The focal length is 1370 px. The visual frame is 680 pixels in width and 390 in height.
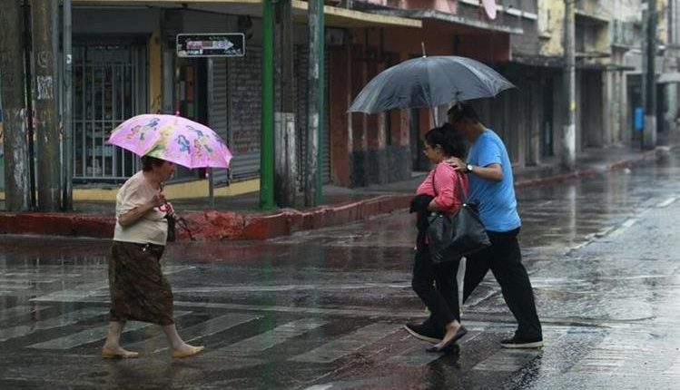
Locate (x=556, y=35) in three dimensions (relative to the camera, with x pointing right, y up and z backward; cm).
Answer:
(709, 521, -4481)

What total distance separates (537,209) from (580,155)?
81.4 ft

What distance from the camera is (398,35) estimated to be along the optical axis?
30172mm

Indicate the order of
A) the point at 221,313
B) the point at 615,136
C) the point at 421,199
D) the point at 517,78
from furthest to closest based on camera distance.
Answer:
the point at 615,136 → the point at 517,78 → the point at 221,313 → the point at 421,199

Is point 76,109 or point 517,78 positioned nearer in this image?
point 76,109

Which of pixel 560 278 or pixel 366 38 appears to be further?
pixel 366 38

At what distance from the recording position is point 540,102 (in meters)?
44.9

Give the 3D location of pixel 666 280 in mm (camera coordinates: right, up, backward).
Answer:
(3224, -846, -13523)

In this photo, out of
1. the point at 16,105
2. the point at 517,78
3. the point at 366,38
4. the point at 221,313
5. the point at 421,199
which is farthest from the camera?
the point at 517,78

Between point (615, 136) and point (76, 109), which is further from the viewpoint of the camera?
point (615, 136)

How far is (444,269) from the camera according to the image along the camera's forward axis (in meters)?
9.49

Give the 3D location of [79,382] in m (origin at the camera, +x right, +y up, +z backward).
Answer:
(-1.62, -1.17, -8.54)

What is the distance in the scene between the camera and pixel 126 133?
9.02 m

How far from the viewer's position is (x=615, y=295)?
41.0 ft

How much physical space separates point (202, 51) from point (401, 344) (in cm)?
1006

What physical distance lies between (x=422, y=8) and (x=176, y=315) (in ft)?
62.4

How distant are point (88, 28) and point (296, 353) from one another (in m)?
12.8

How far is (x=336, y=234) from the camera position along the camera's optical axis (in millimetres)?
18953

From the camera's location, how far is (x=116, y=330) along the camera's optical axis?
9.27m

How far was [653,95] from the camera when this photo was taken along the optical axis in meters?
51.0

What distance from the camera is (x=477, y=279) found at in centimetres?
1002

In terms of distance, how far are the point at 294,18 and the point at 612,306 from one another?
12672 mm

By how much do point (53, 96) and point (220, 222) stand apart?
2776 millimetres
